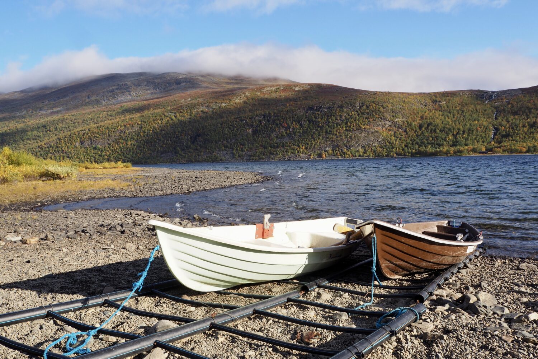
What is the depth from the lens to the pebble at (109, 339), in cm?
435.2
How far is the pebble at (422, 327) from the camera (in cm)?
450.4
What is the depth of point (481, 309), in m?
5.113
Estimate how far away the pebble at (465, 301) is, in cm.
545.7
